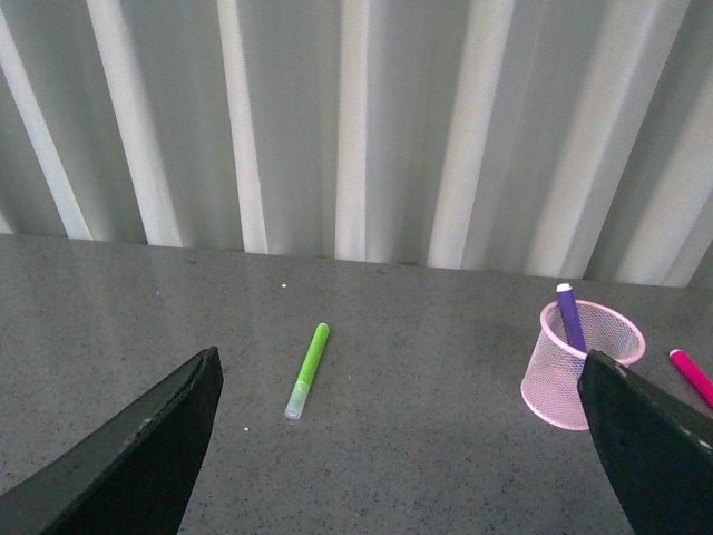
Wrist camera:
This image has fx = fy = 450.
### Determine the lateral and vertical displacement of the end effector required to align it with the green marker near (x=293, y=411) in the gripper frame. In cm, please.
left 6.9 cm and down 25.8 cm

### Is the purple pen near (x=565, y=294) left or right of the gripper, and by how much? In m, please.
right 0.194 m

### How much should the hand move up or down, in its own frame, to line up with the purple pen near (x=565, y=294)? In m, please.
down 0.162 m

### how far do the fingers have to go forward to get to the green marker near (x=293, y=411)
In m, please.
0.226 m

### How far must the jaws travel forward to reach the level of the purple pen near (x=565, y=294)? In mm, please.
284 mm

